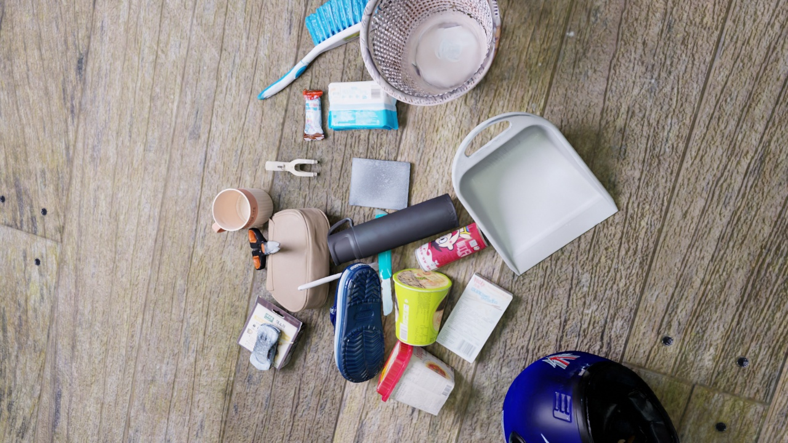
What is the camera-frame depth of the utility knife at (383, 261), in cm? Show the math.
Edge pixels: (381, 209), (387, 314)
True size across the line of sight: about 20.2 cm
Size in the image = sqrt((387 - 381)^2 + (314 - 209)^2) = 105 px
Focal length: about 560 px
Depth = focal length * true size / size in the image = 560 * 20.2 / 105 = 107.7 cm
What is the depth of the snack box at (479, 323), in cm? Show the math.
Edge pixels: (494, 283), (454, 353)
True size across the line of sight: about 15.5 cm
Size in the image = sqrt((494 - 454)^2 + (353 - 283)^2) = 81 px
Depth = focal length * true size / size in the image = 560 * 15.5 / 81 = 107.2 cm
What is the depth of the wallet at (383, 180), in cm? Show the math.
Edge pixels: (350, 181), (409, 186)
True size across the line of sight: about 11.7 cm
Size in the image = sqrt((409 - 350)^2 + (186 - 181)^2) = 59 px
Depth = focal length * true size / size in the image = 560 * 11.7 / 59 = 111.1 cm
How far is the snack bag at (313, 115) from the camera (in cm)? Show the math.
Edge pixels: (313, 90), (313, 140)
True size across the line of sight: about 10.1 cm
Size in the image = 140 - 90 = 50 px
Depth = focal length * true size / size in the image = 560 * 10.1 / 50 = 113.1 cm
